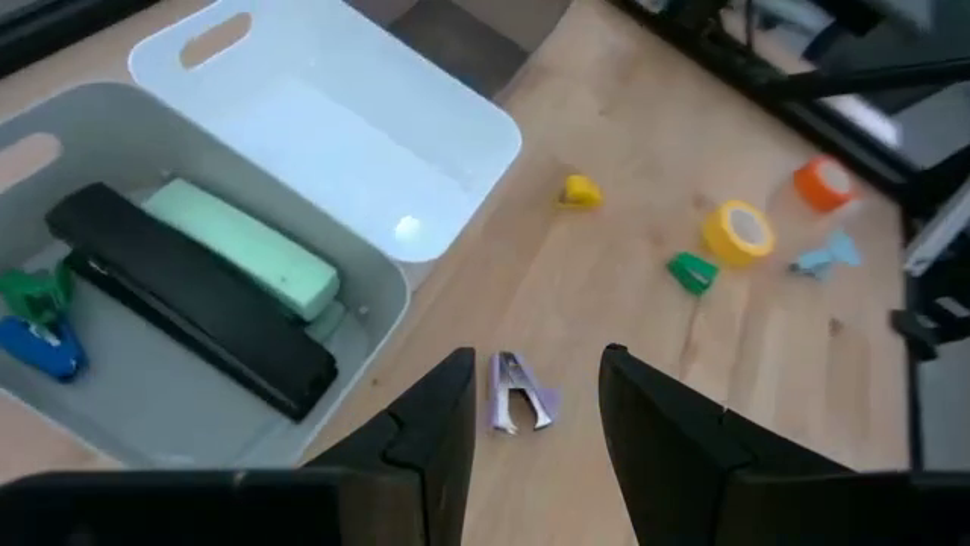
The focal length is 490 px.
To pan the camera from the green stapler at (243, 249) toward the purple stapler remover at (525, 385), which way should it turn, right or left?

right

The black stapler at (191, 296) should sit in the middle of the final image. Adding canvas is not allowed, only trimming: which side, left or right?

right

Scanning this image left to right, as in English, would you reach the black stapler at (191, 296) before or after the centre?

before

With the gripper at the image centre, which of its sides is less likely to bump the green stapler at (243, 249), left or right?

right

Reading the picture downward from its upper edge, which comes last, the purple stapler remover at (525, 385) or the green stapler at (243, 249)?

the purple stapler remover

